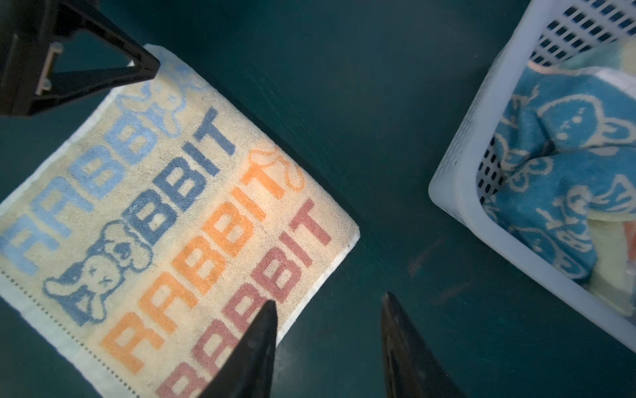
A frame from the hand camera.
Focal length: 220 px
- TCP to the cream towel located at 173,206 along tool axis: 4.9 in
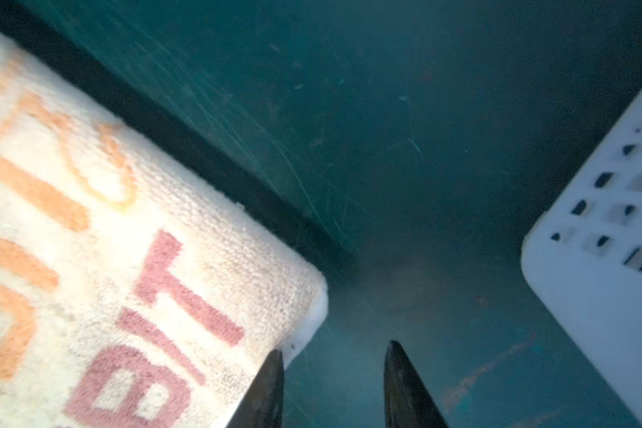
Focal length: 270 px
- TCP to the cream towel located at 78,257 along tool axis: 0.5 in
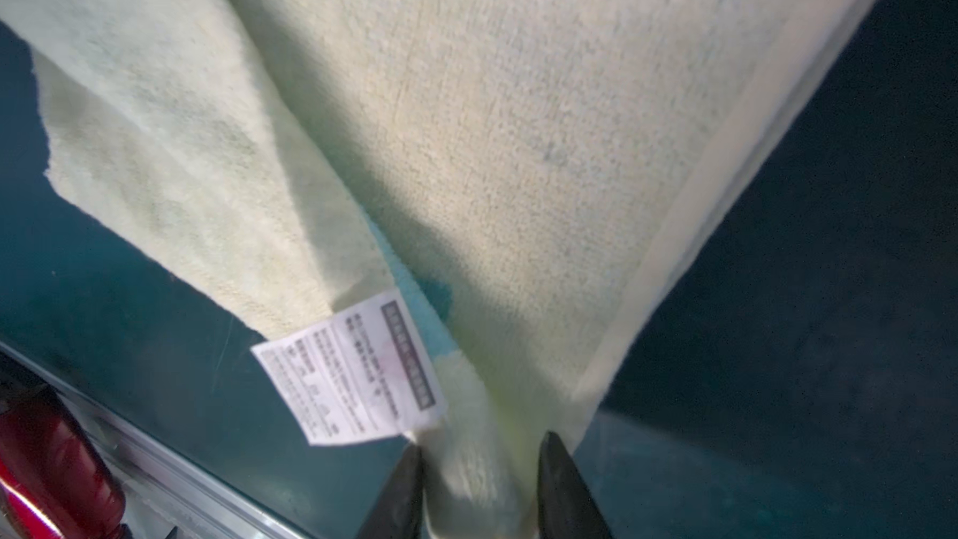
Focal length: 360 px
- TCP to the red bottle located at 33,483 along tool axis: 3.4 in
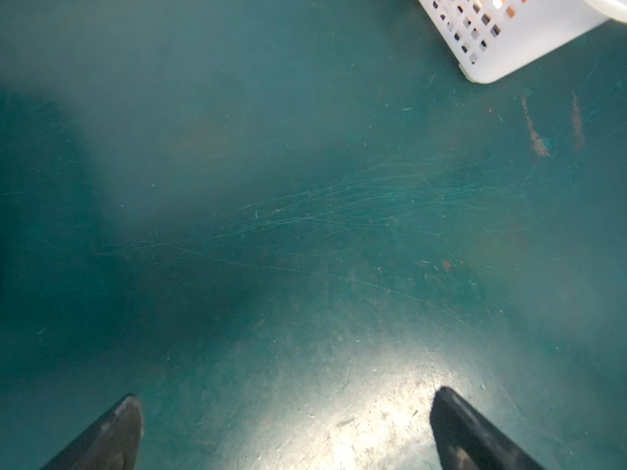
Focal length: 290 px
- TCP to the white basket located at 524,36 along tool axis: 5.9 in
